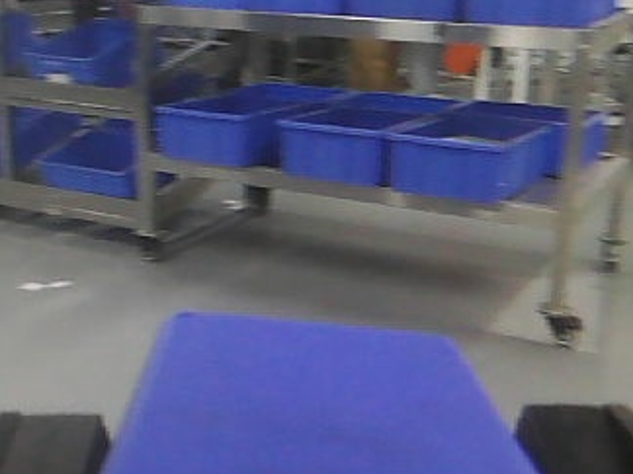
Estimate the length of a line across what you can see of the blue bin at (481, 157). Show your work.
Real size: about 40.4 cm
Endpoints: (392, 146), (541, 166)
Size in pixels = sqrt((541 - 392)^2 + (166 - 146)^2) = 150 px
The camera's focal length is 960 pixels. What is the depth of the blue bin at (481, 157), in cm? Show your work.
Depth = focal length * real size / size in pixels = 960 * 40.4 / 150 = 258.6 cm
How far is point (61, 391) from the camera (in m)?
2.292
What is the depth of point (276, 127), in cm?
288.9
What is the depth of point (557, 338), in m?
2.516
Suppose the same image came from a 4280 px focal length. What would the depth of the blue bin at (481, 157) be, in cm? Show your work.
Depth = focal length * real size / size in pixels = 4280 * 40.4 / 150 = 1152.7 cm
